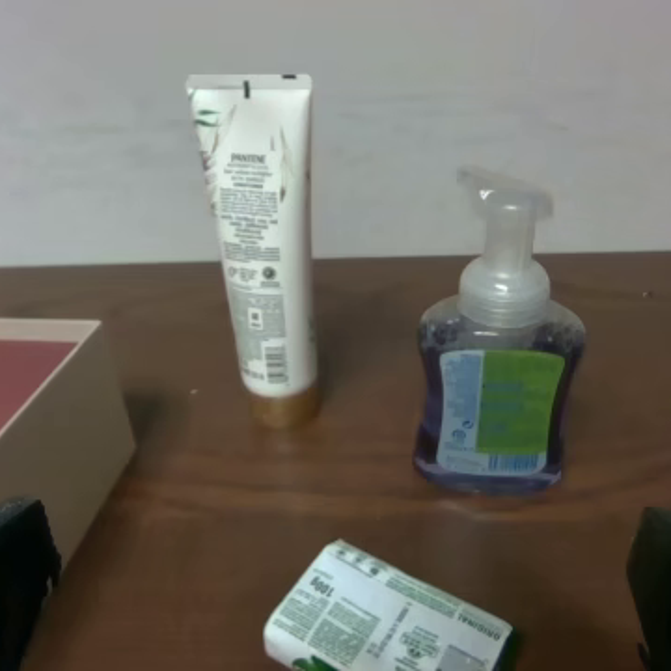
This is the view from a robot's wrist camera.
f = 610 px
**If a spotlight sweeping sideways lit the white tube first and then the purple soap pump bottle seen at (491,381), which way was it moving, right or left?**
right

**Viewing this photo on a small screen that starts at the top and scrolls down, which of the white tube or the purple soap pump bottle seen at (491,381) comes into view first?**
the white tube

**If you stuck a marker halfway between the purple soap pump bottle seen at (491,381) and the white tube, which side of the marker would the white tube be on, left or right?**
left

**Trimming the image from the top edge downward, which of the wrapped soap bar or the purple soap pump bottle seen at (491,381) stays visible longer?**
the wrapped soap bar

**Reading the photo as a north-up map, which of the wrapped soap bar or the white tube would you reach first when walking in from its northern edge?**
the white tube

